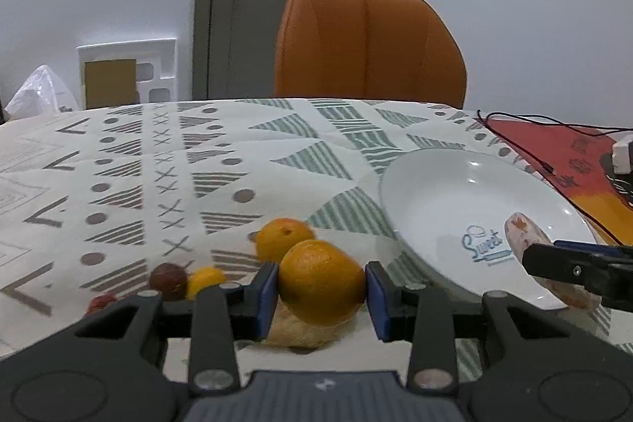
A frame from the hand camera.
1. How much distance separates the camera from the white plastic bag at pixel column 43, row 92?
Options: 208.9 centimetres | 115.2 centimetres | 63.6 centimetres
115.2 centimetres
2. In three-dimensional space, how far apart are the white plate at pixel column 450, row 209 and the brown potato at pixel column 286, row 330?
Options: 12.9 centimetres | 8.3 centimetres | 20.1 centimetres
20.1 centimetres
